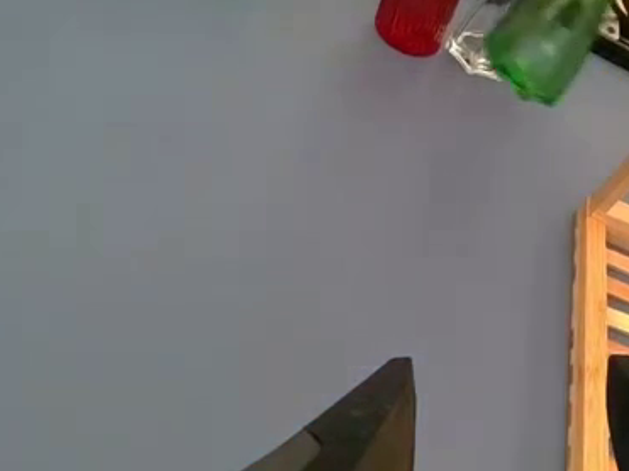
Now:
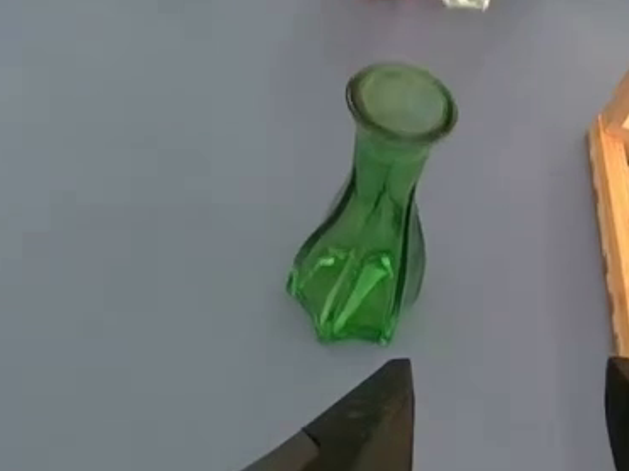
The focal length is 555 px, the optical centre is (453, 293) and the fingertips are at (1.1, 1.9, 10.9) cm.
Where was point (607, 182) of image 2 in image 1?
[586, 260]
